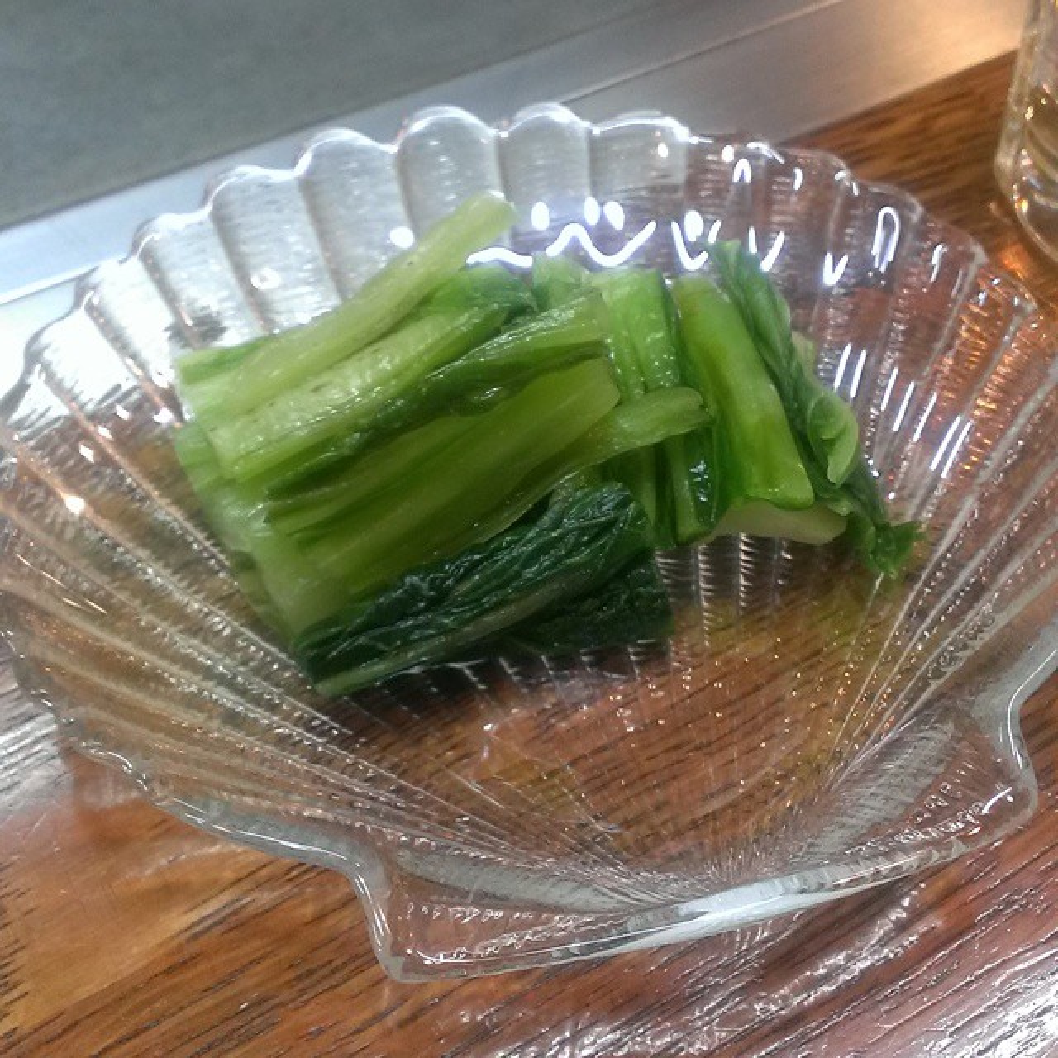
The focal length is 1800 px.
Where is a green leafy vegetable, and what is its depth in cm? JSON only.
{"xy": [505, 597], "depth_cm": 19.6}
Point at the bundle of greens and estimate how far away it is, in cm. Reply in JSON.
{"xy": [513, 453], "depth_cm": 19.9}
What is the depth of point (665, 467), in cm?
20.6
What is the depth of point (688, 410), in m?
0.201
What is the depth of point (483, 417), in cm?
19.8
